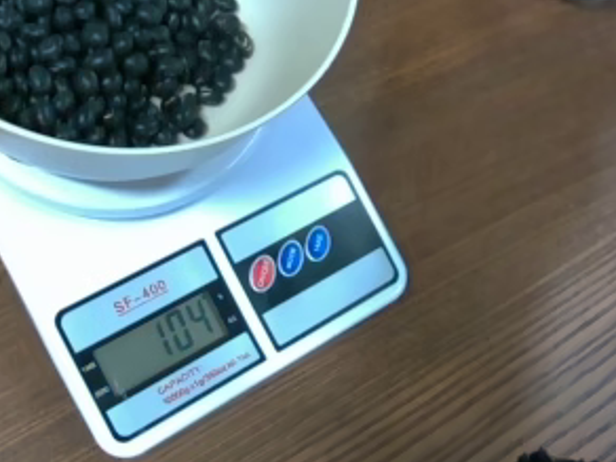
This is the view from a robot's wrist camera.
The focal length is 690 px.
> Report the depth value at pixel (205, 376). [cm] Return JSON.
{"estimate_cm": 26.5}
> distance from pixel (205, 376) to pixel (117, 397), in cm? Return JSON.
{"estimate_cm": 3.5}
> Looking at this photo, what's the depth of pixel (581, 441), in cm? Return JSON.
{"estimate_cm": 33.0}
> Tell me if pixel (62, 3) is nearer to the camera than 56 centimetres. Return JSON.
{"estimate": true}
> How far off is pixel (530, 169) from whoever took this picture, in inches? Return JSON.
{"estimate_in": 14.6}
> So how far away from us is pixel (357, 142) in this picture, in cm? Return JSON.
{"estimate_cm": 34.1}
